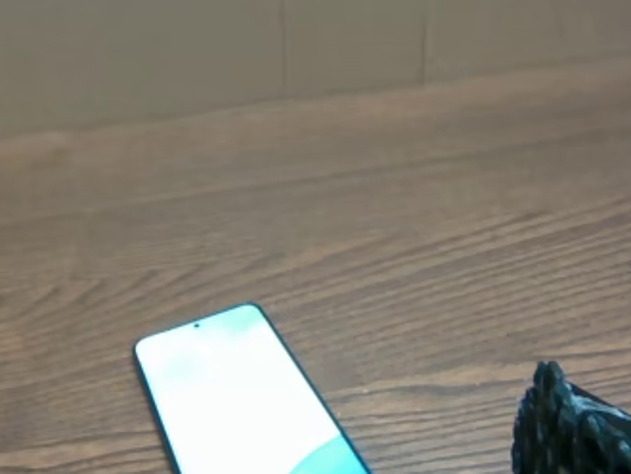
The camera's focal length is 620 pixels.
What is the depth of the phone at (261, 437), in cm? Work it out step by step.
Physical size ≈ 7.4 cm
Edges: (176, 468), (329, 413)
Size in the image = √((329 - 176)² + (468 - 413)²) = 163 px
Depth = focal length · physical size / size in the image = 620 · 7.4 / 163 = 28.1 cm
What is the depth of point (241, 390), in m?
0.30
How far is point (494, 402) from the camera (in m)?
0.30
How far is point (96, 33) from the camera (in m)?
0.58
